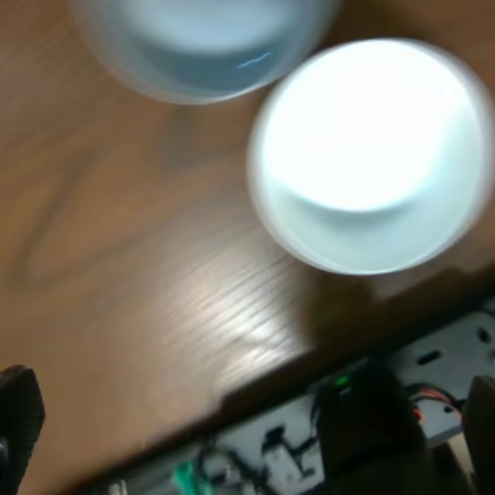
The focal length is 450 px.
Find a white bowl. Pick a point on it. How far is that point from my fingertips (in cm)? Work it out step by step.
Where the fingertips would meet: pixel (245, 409), depth ≈ 9.5 cm
White bowl: pixel (374, 151), depth ≈ 27.0 cm
Forward = object depth − fingertip depth = 27.0 − 9.5 = 17.5 cm
Right of the fingertips ≈ 7.8 cm
Down from the fingertips ≈ -9.2 cm
Total distance = √(forward² + right² + down²) = √(17.5² + 7.8² + (-9.2)²) = 21.3 cm
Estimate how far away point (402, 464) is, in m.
0.185
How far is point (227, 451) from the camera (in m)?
0.309
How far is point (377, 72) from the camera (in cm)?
25.7
